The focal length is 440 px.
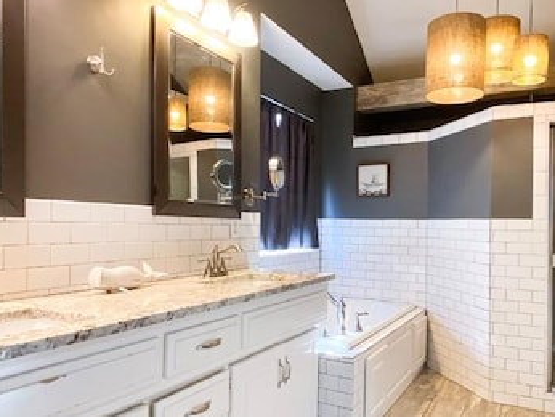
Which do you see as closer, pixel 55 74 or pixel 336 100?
pixel 55 74

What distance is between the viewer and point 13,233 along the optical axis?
61.6 inches

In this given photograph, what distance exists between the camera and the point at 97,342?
3.81 feet

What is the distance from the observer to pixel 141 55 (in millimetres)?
2079

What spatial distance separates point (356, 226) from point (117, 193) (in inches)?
103

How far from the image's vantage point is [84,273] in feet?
5.78

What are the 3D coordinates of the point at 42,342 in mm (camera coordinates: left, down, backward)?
(503, 298, -1008)

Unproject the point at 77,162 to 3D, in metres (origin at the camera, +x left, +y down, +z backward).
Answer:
(0.73, -0.16, -1.79)

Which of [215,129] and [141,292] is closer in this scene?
[141,292]

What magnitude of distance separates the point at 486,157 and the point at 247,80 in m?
1.71

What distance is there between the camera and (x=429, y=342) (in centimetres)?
349

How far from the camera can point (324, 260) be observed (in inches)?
167

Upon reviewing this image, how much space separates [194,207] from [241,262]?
0.47 m

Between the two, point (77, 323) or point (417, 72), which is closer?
point (77, 323)

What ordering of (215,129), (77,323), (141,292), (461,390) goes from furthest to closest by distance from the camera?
(461,390) → (215,129) → (141,292) → (77,323)

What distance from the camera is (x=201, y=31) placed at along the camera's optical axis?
2372 millimetres

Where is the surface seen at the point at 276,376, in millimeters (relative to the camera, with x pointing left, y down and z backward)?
(-4, 739, -1883)

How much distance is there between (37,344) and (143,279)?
2.79 feet

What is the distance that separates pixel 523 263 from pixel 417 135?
1.53 meters

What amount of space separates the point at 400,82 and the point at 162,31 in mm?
2434

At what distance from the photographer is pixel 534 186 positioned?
278 centimetres

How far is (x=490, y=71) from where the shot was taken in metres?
2.36

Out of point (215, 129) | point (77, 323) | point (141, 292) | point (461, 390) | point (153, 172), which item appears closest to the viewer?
point (77, 323)
